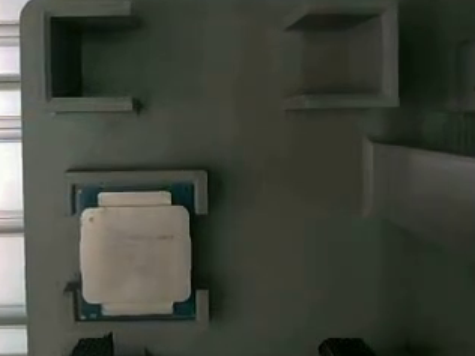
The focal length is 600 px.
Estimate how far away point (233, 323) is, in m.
0.249
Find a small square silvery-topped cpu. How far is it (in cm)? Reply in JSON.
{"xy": [134, 235], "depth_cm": 23.2}
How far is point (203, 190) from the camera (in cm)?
23.5
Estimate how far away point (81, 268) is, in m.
0.232
